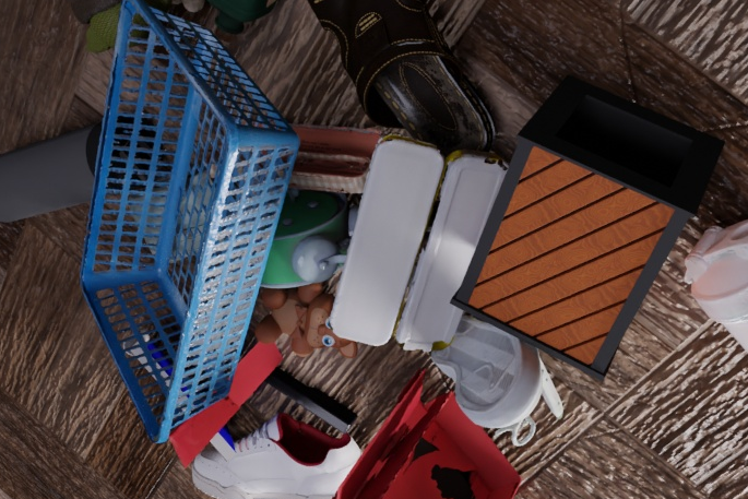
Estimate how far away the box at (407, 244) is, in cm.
92.2
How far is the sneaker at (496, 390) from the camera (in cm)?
92.0
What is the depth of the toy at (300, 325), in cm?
108.6
